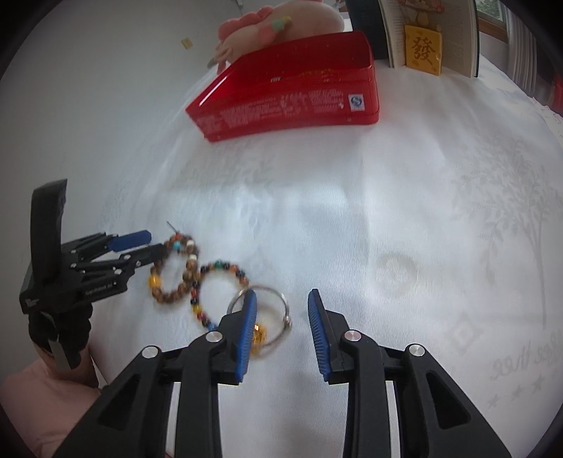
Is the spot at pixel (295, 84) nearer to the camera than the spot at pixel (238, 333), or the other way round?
The spot at pixel (238, 333)

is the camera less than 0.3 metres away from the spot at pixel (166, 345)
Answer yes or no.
Yes

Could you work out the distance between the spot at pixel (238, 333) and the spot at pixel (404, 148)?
0.206 metres

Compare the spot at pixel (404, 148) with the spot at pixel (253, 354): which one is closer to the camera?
The spot at pixel (253, 354)

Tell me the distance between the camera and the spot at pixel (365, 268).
0.139 metres

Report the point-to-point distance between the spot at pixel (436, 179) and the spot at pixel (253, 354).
0.204 metres

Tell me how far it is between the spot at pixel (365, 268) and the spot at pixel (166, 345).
0.189 metres

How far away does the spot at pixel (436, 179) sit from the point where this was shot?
0.144 metres

